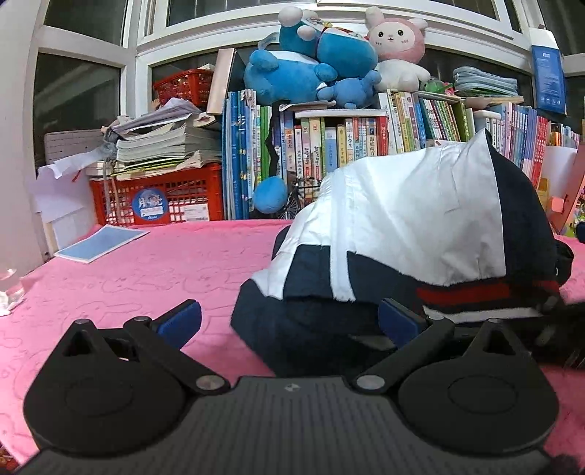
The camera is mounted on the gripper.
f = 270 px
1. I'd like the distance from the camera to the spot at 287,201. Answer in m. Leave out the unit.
0.554
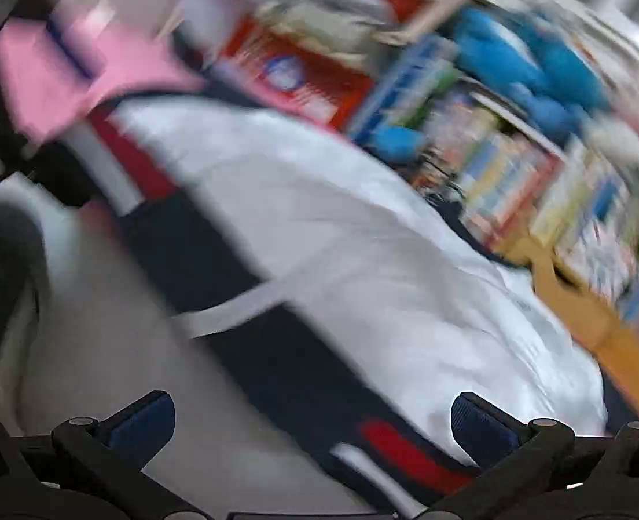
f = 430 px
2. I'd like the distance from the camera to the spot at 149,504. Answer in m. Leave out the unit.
0.056
